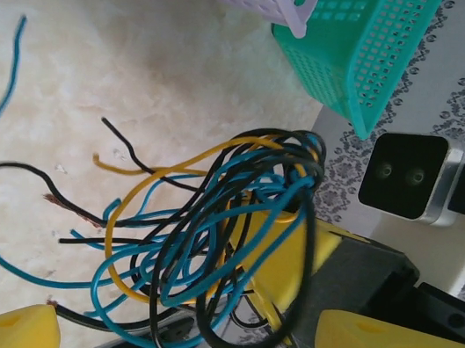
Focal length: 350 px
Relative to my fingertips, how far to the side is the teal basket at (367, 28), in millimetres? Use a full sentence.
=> The left/right gap between the gripper fingers and the teal basket measures 151 mm to the right.
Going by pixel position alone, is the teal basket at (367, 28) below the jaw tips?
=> No.
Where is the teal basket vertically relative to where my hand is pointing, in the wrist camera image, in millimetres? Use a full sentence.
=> In the wrist camera image, the vertical offset of the teal basket from the gripper's pointing line is 74 mm up.
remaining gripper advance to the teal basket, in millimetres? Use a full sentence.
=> In the pointing direction, the distance still to close between the jaws and the teal basket is 253 mm.
